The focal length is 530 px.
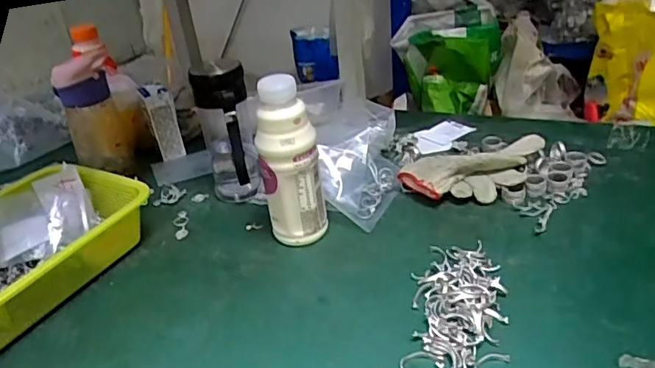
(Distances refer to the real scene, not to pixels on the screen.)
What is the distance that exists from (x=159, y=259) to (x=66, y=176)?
0.147 meters

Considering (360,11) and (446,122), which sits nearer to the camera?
(360,11)

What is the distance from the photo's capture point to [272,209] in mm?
617

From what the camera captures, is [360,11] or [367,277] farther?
[360,11]

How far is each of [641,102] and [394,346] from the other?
1291mm

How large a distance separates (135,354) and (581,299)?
433mm

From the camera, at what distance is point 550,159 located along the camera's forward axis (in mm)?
704

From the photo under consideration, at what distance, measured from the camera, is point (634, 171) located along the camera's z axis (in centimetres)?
68.6

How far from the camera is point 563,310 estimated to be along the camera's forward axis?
495mm

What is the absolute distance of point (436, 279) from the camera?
53.7 cm

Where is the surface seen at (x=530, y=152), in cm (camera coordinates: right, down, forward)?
(26.9, -4.2, 70.4)

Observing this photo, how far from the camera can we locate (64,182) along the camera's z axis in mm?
629

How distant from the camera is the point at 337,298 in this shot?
551 millimetres

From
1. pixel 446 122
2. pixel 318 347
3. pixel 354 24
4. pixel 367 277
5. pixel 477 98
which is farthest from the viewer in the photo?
pixel 477 98

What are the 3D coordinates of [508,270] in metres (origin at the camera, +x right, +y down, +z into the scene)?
(0.188, 0.090, 0.552)

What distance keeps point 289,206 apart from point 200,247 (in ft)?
0.438

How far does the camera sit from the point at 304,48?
7.158ft

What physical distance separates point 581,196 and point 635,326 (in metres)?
0.216

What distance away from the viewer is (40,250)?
59.5 centimetres

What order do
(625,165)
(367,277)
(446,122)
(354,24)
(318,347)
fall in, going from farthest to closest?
(446,122) > (354,24) > (625,165) > (367,277) > (318,347)

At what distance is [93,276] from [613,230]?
0.581 meters

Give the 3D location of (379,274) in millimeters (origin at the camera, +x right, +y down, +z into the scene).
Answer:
(56, 98, 577)

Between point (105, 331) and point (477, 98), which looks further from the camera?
point (477, 98)
